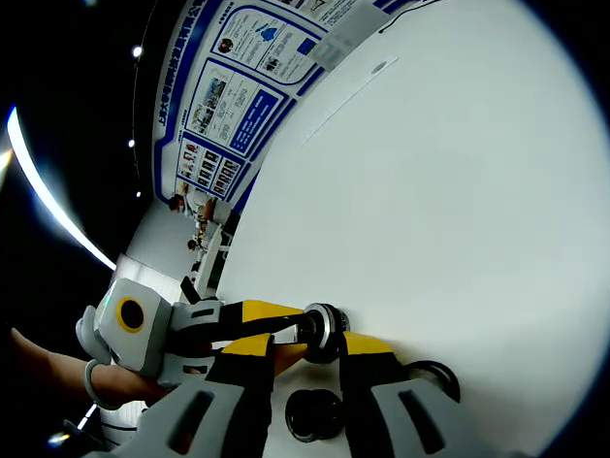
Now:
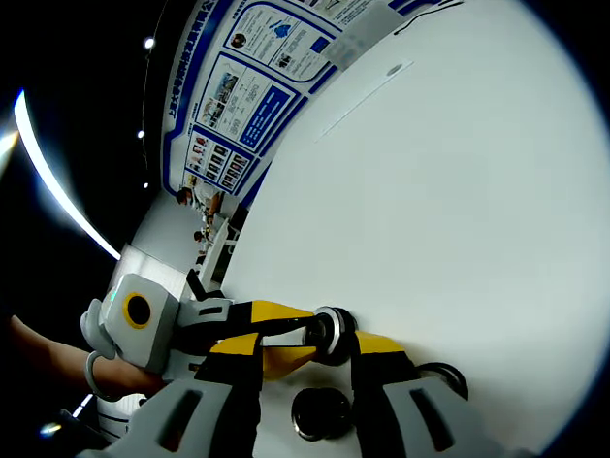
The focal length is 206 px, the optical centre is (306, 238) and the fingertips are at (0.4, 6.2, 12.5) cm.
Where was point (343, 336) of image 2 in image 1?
[332, 335]
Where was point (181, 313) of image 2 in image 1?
[174, 317]
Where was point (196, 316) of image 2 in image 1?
[189, 319]
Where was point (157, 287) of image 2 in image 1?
[150, 291]
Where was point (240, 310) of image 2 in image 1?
[231, 311]
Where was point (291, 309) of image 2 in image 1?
[281, 307]
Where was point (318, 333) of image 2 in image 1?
[309, 330]
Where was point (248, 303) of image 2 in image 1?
[239, 303]
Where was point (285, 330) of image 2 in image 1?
[277, 329]
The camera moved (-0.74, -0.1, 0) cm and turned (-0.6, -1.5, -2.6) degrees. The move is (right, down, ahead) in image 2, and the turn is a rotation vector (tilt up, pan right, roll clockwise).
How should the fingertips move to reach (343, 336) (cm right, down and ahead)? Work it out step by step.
Same point in image 1: (332, 335)
Lens distortion: too large to triangulate
Estimated depth ≈ 11.9 cm
Right of the camera ≈ 2.3 cm
Down from the camera ≈ 6.3 cm
From the fingertips = (right, down, depth) − fingertips = (2.3, 6.3, 11.9) − (0.4, 6.2, 12.5) = (1.9, 0.1, -0.6) cm
Between the fingers? yes
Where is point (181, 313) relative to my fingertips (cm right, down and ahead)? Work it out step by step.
Same point in image 1: (174, 317)
Lens distortion: too large to triangulate
Estimated depth ≈ 15.4 cm
Right of the camera ≈ -11.4 cm
Down from the camera ≈ 6.9 cm
From the fingertips = (right, down, depth) − fingertips = (-11.4, 6.9, 15.4) − (0.4, 6.2, 12.5) = (-11.8, 0.7, 2.9) cm
Between the fingers? no
